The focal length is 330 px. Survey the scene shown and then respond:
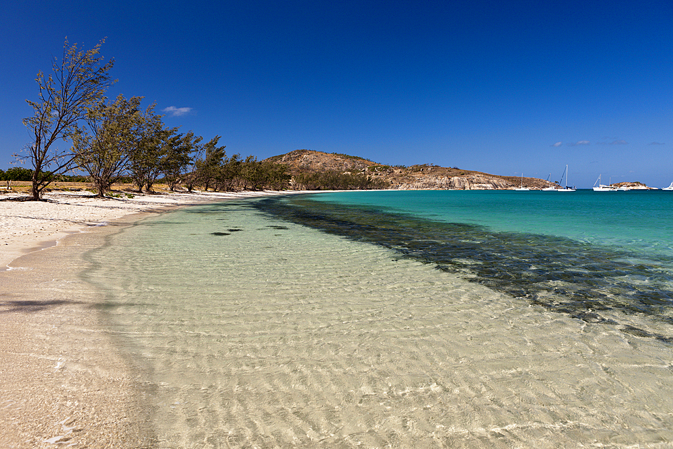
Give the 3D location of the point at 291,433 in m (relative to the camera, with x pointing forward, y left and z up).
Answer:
(2.54, 0.35, -1.61)

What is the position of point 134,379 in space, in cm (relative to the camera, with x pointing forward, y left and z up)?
(312, 192, -147)

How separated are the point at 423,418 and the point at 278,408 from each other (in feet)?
4.05

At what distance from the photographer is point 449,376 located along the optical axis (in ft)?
11.1

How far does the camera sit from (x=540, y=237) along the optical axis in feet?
46.3

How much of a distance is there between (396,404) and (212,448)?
1528 mm

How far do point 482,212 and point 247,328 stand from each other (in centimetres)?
2937

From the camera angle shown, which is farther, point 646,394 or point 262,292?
point 262,292

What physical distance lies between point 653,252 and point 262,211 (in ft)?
76.3

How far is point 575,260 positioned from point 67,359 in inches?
445

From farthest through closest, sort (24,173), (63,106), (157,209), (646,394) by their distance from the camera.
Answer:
(24,173), (157,209), (63,106), (646,394)

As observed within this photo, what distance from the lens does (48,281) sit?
6.02m

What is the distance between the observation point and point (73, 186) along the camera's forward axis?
49.8 meters

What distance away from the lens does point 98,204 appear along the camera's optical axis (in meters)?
24.7

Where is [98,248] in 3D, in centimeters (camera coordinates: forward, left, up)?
(964, 698, -69)

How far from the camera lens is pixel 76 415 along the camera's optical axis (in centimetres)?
257

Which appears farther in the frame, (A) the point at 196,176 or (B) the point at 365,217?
(A) the point at 196,176

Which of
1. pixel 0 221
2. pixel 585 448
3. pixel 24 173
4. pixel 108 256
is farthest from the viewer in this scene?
pixel 24 173

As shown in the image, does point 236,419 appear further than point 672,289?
No

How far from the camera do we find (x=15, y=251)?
27.4ft

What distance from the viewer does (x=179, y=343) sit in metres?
3.92

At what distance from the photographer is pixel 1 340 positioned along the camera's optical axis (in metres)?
3.65

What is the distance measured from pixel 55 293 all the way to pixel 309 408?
16.9 feet
